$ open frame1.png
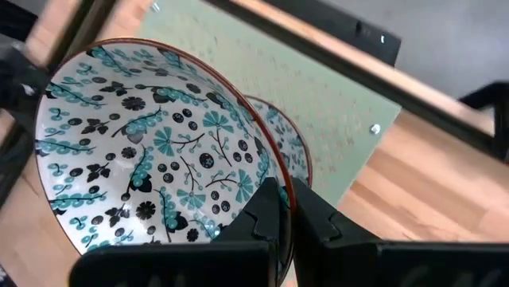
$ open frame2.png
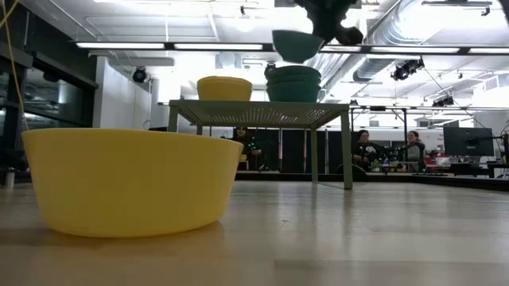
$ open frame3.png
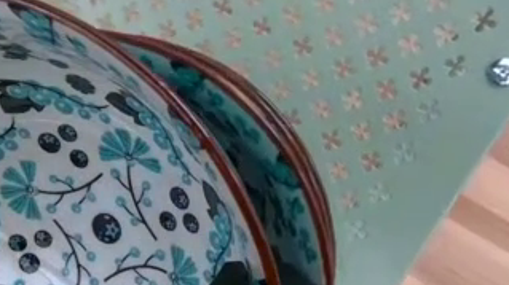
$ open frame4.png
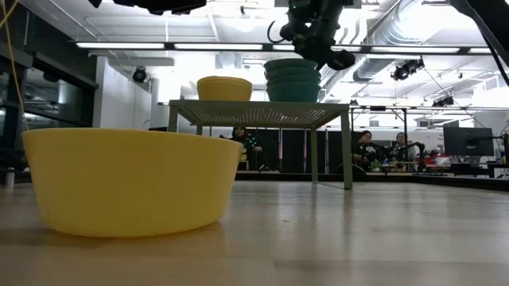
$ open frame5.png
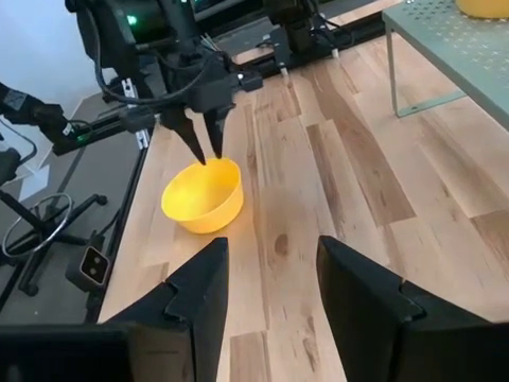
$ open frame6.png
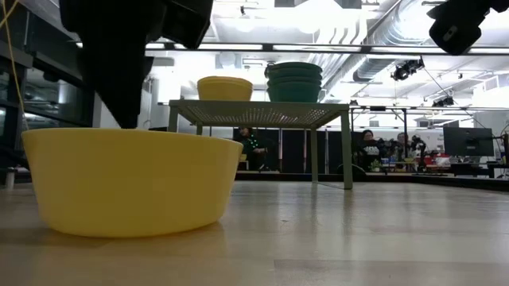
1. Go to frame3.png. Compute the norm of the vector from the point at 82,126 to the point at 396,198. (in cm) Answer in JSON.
{"answer_cm": 11.1}
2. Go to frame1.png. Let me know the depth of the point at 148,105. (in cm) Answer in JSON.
{"answer_cm": 15.2}
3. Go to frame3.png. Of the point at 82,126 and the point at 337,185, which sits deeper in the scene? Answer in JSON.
{"answer": "point at 337,185"}
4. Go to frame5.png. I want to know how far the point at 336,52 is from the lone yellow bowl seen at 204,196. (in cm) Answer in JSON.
{"answer_cm": 41.6}
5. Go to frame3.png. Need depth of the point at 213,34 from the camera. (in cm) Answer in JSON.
{"answer_cm": 19.6}
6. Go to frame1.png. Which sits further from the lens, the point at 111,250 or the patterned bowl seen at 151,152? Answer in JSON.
{"answer": "patterned bowl seen at 151,152"}
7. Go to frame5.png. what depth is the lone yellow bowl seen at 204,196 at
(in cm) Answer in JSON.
{"answer_cm": 51.6}
